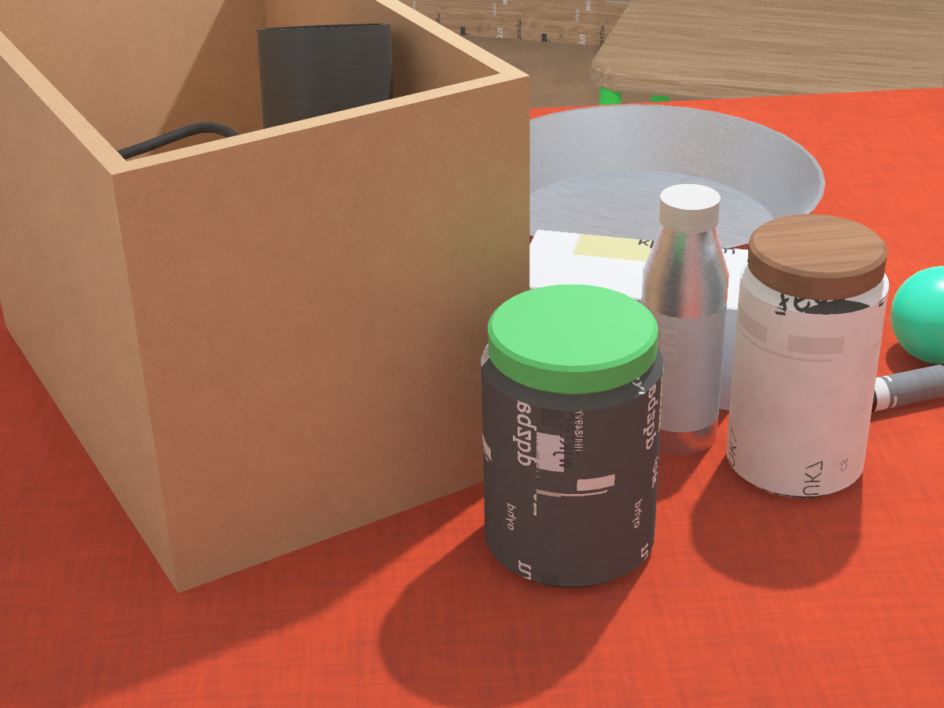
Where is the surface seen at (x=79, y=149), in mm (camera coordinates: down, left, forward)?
(-88, 169, 650)

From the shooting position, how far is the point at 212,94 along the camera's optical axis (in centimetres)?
94.2

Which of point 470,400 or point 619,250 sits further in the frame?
point 619,250

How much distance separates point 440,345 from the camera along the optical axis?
0.744m

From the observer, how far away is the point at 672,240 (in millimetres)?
763

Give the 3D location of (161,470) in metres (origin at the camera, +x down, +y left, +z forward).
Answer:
(0.053, 0.142, 0.692)

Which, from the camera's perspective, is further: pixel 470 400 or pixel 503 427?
pixel 470 400

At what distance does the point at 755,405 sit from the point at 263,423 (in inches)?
9.66

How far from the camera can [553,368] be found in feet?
2.168

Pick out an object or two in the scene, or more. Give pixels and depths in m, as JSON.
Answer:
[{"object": "jar", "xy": [806, 354], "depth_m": 0.731}]

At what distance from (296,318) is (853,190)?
1.787ft

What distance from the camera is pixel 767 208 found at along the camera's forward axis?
3.478 feet

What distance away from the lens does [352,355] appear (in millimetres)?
719

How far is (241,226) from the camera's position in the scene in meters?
0.656

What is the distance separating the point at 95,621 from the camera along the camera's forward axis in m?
0.713

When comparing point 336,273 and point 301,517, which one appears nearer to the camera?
point 336,273

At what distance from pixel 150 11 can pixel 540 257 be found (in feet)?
0.899
